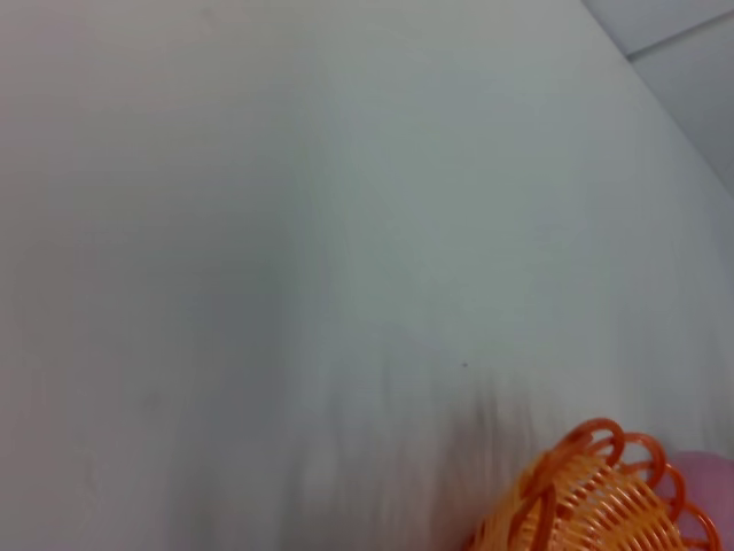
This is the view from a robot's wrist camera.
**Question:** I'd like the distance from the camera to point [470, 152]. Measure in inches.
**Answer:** 11.3 inches

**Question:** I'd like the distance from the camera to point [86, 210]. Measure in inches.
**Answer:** 5.6 inches

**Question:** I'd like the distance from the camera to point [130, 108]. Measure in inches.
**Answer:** 6.2 inches

